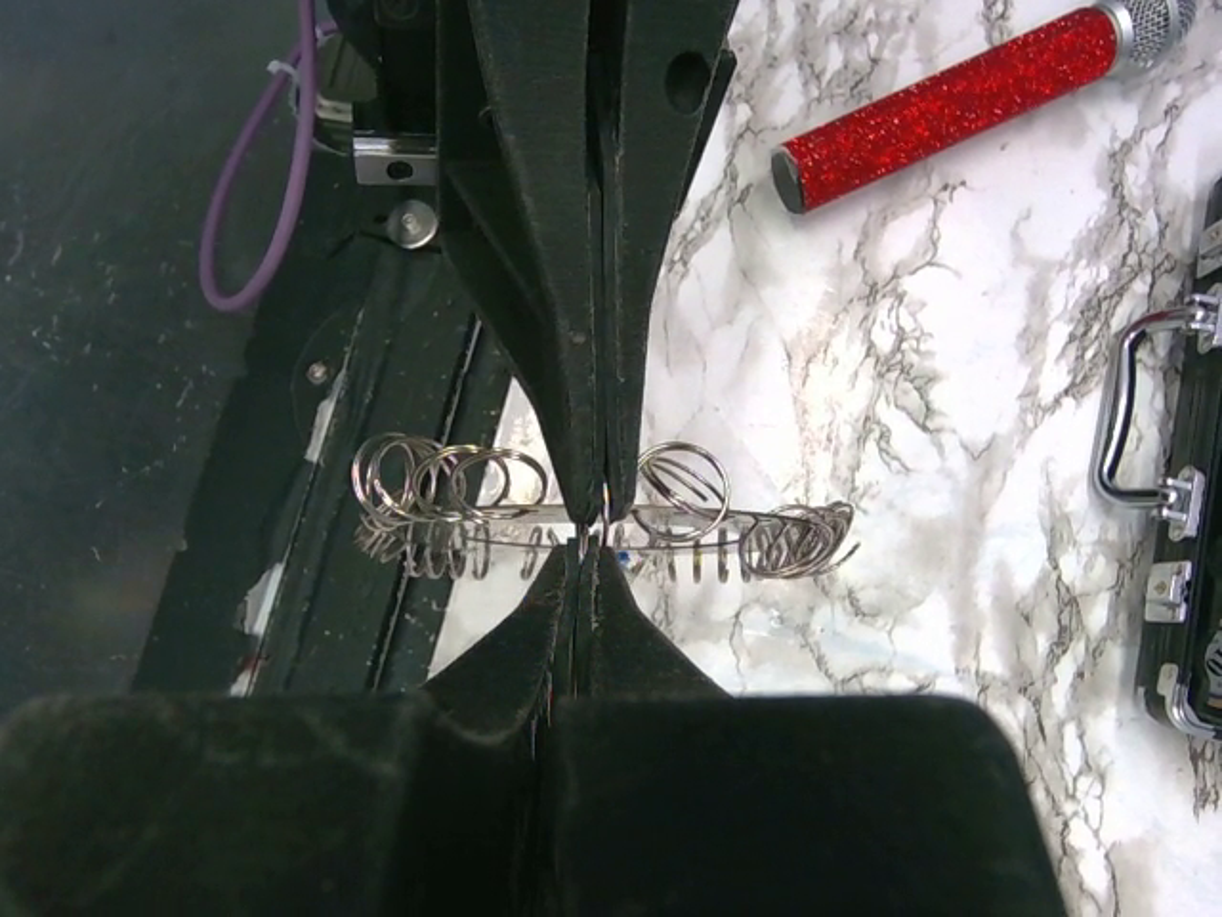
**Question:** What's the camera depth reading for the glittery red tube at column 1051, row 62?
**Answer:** 39.0 centimetres

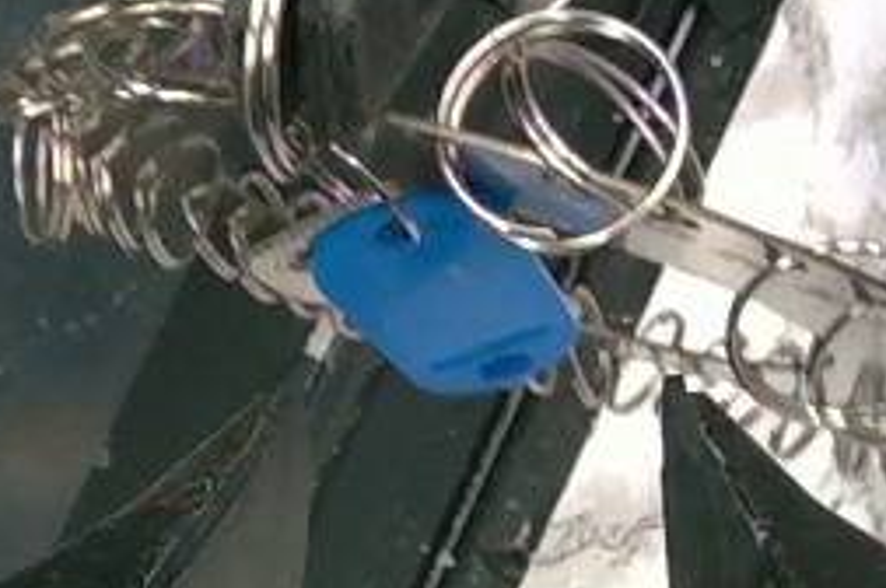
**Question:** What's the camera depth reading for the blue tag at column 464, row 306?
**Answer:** 12.6 centimetres

